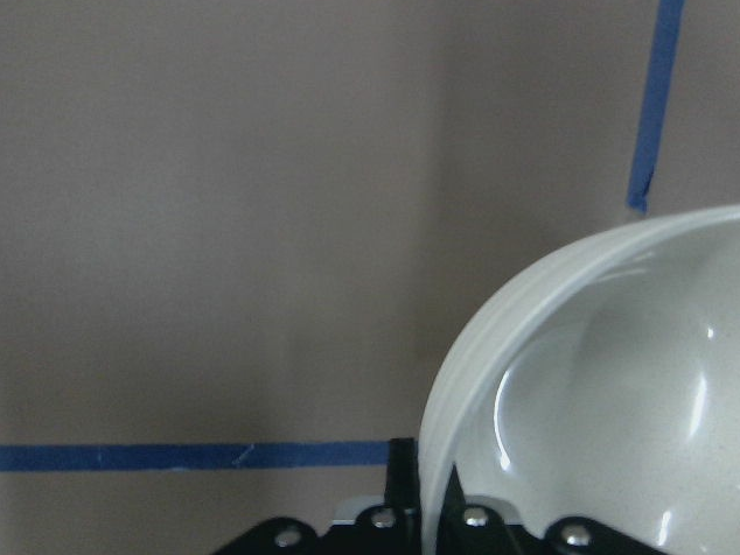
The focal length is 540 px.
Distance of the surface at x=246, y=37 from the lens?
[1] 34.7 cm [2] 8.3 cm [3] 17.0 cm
3
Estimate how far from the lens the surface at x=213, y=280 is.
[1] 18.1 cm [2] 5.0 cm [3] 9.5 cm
1
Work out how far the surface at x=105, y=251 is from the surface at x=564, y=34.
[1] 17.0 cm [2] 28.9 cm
1
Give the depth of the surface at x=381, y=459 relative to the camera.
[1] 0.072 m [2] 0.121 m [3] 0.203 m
3
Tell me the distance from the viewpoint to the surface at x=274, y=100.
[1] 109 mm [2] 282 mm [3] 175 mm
3
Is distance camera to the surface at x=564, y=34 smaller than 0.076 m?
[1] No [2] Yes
1
